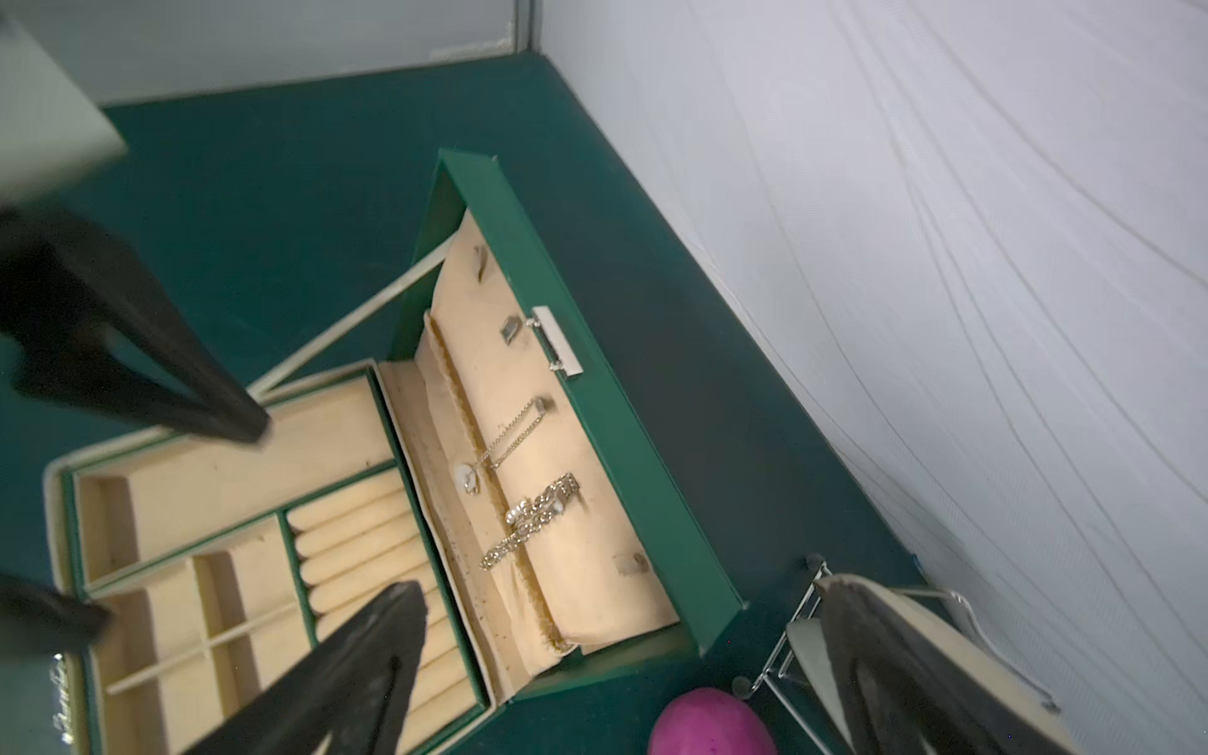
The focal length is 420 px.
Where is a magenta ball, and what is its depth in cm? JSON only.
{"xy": [706, 725], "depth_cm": 26.8}
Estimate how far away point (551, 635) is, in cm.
23.0
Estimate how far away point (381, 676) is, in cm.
7.9
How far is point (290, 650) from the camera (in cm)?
24.0
